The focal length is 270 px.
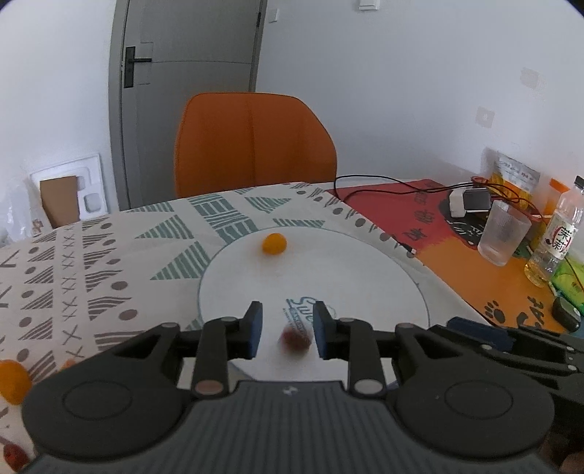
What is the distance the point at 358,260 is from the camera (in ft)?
0.981

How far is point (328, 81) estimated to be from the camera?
3.350ft

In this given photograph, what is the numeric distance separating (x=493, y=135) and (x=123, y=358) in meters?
0.869

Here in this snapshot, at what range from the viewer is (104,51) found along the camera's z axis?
34.41 inches

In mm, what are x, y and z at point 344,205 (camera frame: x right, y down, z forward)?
(88, -63, 436)

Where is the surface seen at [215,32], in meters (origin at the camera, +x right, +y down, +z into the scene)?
(-0.424, -1.204, 1.159)

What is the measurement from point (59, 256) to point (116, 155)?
129.0 centimetres

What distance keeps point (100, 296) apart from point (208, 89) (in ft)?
4.928

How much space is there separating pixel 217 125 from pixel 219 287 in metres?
0.520

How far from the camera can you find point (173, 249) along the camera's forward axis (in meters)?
0.305

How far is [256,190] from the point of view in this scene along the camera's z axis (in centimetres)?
47.7

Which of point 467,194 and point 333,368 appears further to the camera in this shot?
point 467,194

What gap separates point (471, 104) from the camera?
0.586m

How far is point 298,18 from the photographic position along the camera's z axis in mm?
1028

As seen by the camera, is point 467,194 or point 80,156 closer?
point 467,194

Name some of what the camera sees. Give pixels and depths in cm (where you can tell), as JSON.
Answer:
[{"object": "patterned cloth", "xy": [91, 263], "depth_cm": 26.2}, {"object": "bottle", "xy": [555, 237]}, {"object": "white plate", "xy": [365, 277], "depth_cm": 28.7}, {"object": "ribbed glass", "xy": [504, 233]}, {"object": "small orange fruit", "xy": [274, 243], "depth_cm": 29.2}, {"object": "small dark red fruit", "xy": [296, 338], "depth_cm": 22.7}]

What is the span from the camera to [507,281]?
35.6cm

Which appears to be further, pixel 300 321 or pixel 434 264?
pixel 434 264
